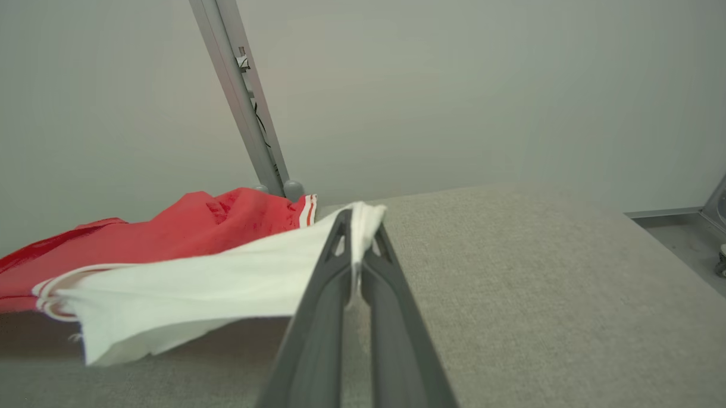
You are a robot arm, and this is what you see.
| point (x=523, y=225) depth (from camera) | 27.6cm. |
| point (x=387, y=40)–point (x=555, y=110) distance | 33.9cm. |
| distance from point (x=199, y=122) to point (x=573, y=276) | 59.5cm. |
| nearest to cam (point (x=199, y=122)|point (x=573, y=276)) | Point (x=573, y=276). |
